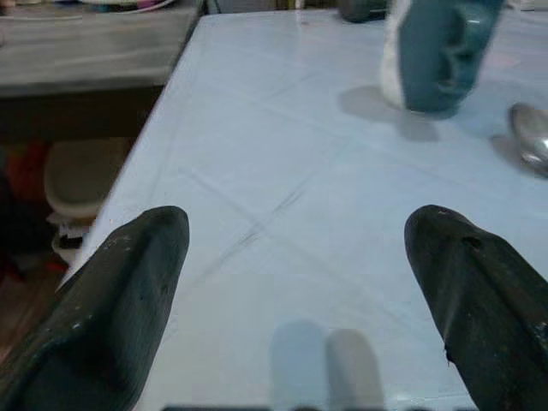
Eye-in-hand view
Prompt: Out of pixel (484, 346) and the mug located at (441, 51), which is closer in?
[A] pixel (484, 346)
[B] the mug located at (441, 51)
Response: A

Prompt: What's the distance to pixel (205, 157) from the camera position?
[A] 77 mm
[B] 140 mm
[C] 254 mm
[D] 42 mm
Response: C

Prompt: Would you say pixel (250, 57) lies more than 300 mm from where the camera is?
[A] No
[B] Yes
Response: B

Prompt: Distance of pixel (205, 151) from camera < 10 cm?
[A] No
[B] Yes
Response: A

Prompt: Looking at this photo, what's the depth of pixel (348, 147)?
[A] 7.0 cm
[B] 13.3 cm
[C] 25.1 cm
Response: C

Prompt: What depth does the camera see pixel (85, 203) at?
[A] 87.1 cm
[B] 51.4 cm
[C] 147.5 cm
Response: A

